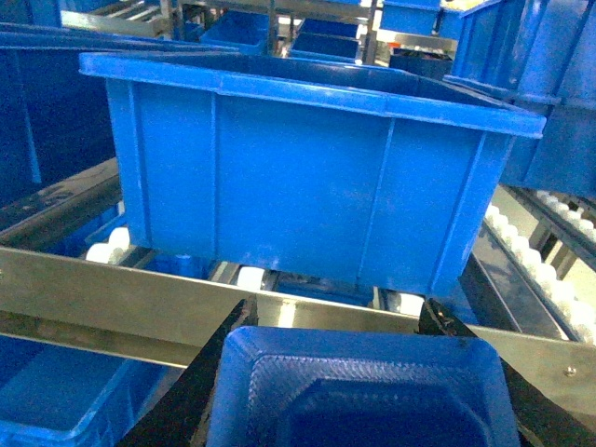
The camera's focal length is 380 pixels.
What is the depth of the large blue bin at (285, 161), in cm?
29.6
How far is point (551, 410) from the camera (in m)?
0.060
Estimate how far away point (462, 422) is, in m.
0.064
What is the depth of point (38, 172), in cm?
43.2
